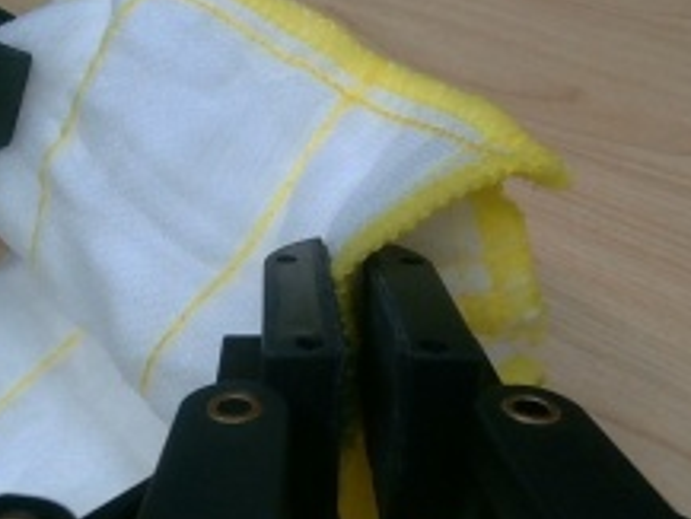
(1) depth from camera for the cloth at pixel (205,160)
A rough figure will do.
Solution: From the lens, the cloth at pixel (205,160) is about 11 cm away.
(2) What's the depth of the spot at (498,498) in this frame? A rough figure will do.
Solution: Relative to the camera, the spot at (498,498) sits at a depth of 7 cm.
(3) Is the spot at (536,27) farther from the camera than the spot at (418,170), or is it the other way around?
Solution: Of the spot at (536,27) and the spot at (418,170), the one sitting further away is the spot at (536,27).
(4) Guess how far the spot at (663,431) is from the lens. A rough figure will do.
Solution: The camera's distance to the spot at (663,431) comes out to 15 cm.
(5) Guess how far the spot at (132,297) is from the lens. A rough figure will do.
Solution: The spot at (132,297) has a depth from the camera of 10 cm.
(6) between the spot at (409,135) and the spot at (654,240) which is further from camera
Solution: In terms of distance to the camera, between the spot at (409,135) and the spot at (654,240) the larger belongs to the spot at (654,240).
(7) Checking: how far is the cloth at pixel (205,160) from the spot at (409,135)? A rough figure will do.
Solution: The distance of the cloth at pixel (205,160) from the spot at (409,135) is about 3 cm.
